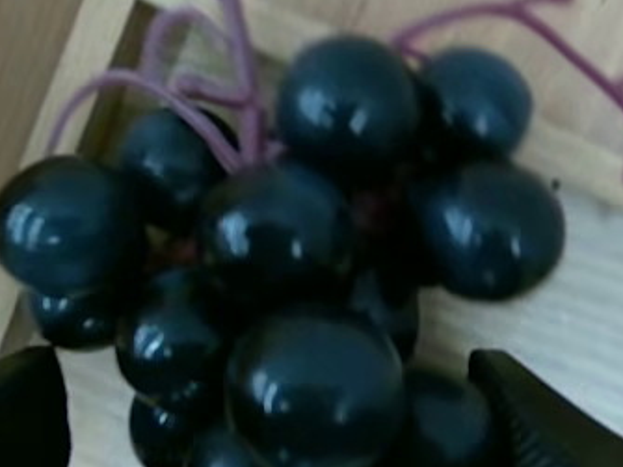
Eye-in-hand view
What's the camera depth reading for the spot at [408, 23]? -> 5.7 inches.
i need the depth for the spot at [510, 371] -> 4.2 inches.
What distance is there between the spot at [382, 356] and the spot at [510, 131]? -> 1.7 inches.
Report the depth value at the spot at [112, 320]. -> 4.2 inches.
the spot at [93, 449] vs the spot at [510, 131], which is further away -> The spot at [93, 449].
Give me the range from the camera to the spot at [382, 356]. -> 3.3 inches.
